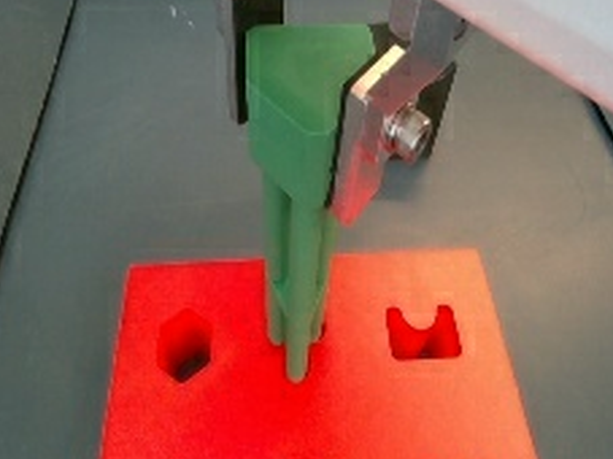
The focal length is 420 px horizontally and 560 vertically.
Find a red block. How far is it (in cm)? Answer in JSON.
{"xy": [417, 441], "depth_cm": 22.2}
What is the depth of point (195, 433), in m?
0.226
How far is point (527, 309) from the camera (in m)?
0.310
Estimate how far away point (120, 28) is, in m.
0.475
